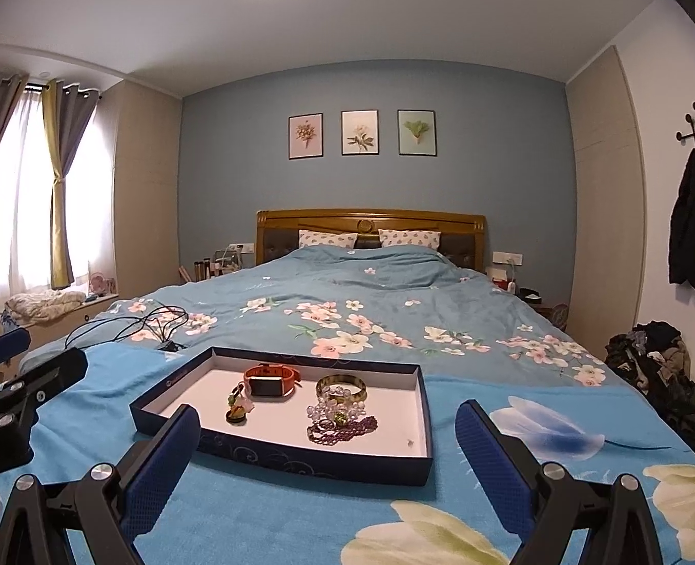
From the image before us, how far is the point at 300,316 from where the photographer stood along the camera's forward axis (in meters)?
0.792

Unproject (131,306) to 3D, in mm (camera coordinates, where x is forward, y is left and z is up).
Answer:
(1020, 841, -71)

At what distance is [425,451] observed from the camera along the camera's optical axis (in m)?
0.249

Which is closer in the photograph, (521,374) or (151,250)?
(521,374)

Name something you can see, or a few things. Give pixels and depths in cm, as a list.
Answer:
- bright blue blanket [273,518]: 17.3 cm

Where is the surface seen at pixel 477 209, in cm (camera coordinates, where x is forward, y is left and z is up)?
(223.5, -99.6, 57.3)

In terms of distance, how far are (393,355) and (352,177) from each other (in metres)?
1.996

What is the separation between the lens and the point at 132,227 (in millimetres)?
2171

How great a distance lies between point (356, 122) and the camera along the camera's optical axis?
2306mm

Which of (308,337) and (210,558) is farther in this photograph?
(308,337)

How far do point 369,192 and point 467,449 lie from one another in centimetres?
241.3

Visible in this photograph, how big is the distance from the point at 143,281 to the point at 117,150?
3.843 feet

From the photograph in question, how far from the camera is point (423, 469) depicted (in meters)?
0.208

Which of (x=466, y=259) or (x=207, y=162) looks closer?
(x=466, y=259)

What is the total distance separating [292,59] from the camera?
2.144 meters

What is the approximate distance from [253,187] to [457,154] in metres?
1.693

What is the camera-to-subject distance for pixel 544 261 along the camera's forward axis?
7.146 ft

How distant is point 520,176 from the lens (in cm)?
211.5
